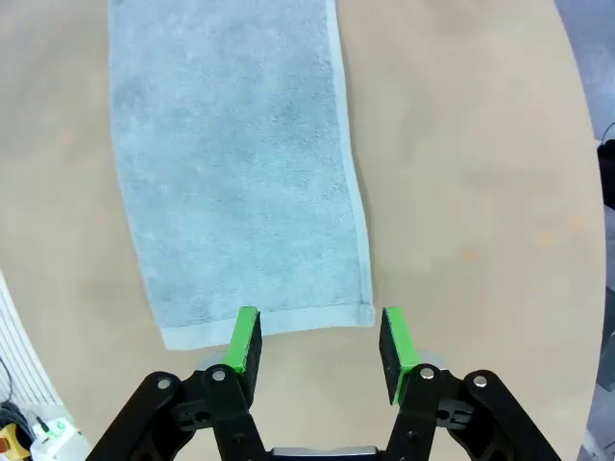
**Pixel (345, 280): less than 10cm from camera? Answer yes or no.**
no

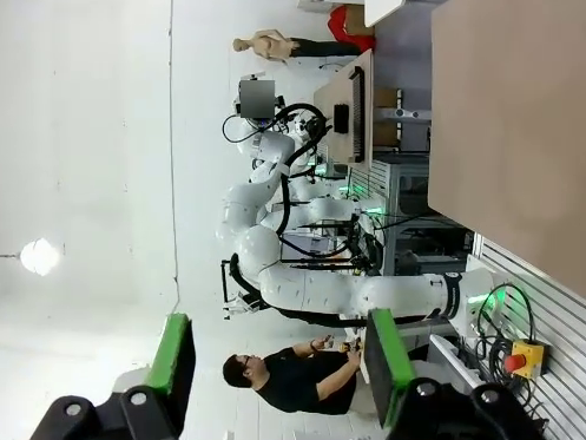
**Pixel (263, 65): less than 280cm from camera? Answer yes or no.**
no

